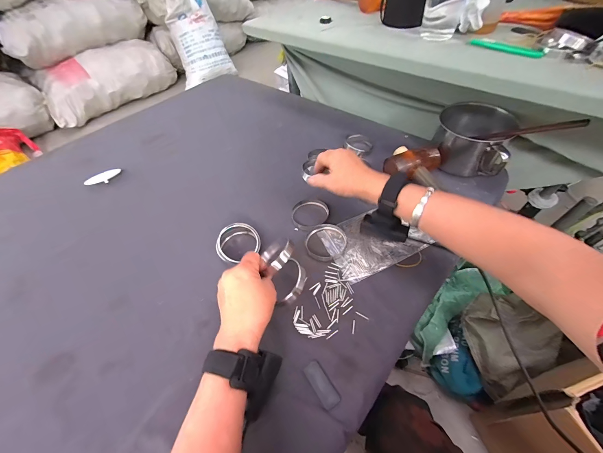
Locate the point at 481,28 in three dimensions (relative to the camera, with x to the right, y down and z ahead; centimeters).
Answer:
(33.6, -37.1, 48.1)

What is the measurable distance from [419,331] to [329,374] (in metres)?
0.41

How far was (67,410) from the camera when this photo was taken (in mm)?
325

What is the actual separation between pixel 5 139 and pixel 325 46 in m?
1.99

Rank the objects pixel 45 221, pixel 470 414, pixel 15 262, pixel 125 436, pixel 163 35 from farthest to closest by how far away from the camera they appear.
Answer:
pixel 163 35 > pixel 470 414 > pixel 45 221 > pixel 15 262 > pixel 125 436

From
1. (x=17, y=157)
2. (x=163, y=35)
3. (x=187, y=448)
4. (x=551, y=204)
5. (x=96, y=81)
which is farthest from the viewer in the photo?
(x=163, y=35)

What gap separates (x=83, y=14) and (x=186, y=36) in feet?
1.94

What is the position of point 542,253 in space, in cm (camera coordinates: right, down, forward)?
(24.0, 2.7, 25.6)

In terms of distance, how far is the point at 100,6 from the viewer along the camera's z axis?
1.63m

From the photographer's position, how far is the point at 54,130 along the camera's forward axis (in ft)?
5.60

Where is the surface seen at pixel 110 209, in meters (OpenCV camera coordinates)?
(-0.430, -0.038, 0.578)

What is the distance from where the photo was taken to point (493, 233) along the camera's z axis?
280mm

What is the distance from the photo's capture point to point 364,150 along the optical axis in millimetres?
596

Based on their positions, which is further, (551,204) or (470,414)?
(551,204)

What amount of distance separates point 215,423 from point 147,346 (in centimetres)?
20.1

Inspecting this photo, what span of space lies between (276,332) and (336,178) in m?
0.24

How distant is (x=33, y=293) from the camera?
1.423ft

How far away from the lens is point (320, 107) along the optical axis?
73.8 cm

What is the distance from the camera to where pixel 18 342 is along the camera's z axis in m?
0.37

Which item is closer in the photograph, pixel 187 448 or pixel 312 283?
pixel 187 448

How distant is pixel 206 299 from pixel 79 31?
7.258 ft

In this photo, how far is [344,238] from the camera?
451mm
